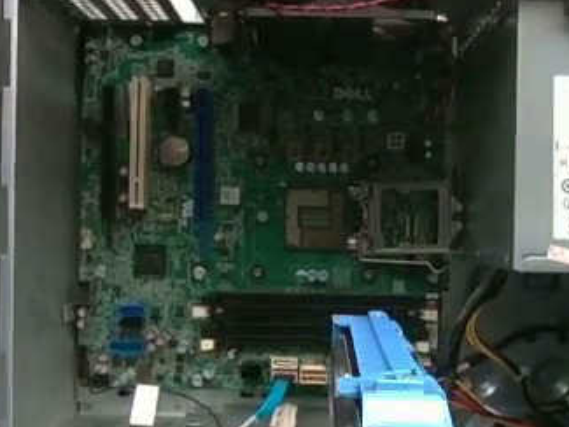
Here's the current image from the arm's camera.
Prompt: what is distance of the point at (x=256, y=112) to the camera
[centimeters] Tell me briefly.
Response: Somewhere near 46.4 cm.

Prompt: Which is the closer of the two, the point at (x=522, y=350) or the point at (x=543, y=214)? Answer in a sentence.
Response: That's the point at (x=543, y=214).

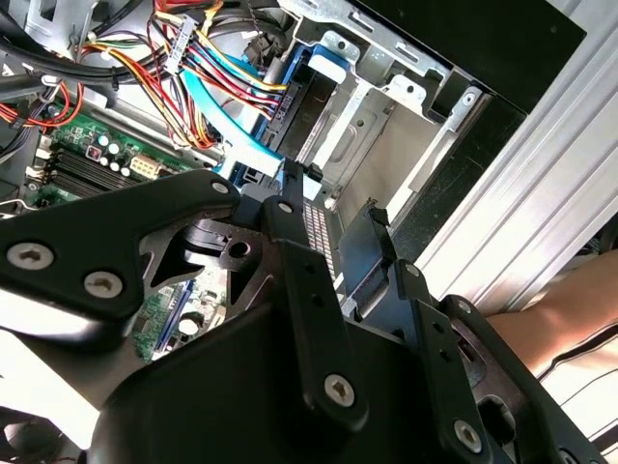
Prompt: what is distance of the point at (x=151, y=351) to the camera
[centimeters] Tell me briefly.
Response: Somewhere near 42.0 cm.

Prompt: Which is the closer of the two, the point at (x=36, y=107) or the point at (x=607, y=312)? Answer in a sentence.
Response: That's the point at (x=36, y=107).

